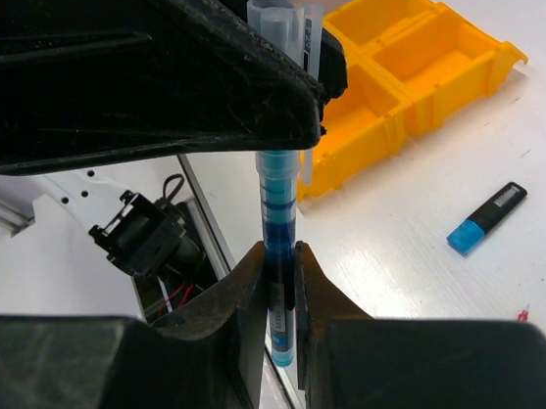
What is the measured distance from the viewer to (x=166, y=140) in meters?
0.09

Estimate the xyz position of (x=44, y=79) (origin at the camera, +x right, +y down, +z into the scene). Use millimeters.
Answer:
(-48, -26, 82)

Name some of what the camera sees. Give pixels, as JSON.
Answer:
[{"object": "flat bright yellow-orange plastic tray", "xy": [435, 79]}]

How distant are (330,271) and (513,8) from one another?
0.51 metres

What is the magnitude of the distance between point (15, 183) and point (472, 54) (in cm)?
75.6

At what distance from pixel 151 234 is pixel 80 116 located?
33.8cm

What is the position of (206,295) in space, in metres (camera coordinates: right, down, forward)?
(-0.016, 0.022, 0.093)

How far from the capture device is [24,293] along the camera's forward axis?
60.7 centimetres

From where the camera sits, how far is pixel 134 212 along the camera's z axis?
409mm

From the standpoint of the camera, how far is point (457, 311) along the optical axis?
15.25 inches

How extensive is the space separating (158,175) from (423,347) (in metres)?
0.64

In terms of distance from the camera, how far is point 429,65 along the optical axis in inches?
22.14

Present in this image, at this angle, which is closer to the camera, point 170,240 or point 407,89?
point 170,240

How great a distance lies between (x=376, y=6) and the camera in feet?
1.96

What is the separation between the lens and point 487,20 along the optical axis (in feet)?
1.89

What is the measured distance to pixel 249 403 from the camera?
0.10m

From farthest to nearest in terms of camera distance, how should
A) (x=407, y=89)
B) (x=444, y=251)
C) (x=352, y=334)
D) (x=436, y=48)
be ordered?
(x=436, y=48), (x=407, y=89), (x=444, y=251), (x=352, y=334)
